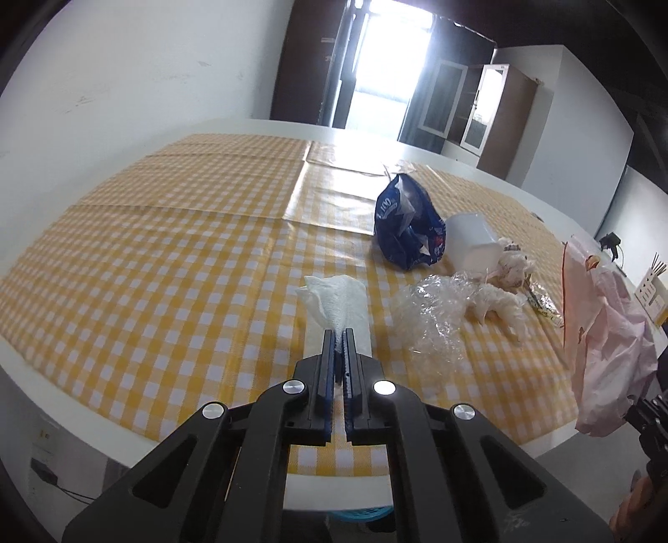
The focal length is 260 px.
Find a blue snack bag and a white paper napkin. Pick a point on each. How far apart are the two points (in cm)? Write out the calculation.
Blue snack bag: at (407, 221), depth ≈ 27.3 cm
White paper napkin: at (337, 301), depth ≈ 14.7 cm
Gap in the image plane ≈ 10.8 cm
Depth gap = 27.3 - 14.7 = 12.6 cm
Distance = √(gap in the image plane² + depth gap²) = √(10.8² + 12.6²) = 16.6 cm
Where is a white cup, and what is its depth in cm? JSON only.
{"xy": [471, 244], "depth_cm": 25.9}
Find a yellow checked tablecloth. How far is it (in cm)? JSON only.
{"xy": [167, 250], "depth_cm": 22.7}
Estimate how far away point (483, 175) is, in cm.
97.2
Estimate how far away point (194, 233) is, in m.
0.258
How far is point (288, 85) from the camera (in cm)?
181.4
